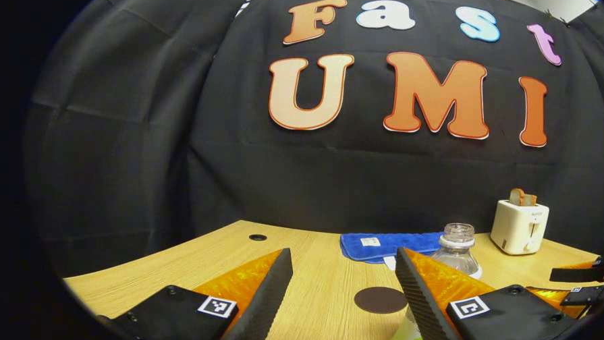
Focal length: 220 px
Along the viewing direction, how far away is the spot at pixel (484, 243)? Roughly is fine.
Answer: approximately 0.46 m
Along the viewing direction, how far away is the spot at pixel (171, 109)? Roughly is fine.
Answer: approximately 0.70 m
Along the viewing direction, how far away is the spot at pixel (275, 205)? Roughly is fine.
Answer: approximately 0.73 m
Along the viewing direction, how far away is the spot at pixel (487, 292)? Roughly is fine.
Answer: approximately 0.06 m
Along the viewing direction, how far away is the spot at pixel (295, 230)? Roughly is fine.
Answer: approximately 0.70 m
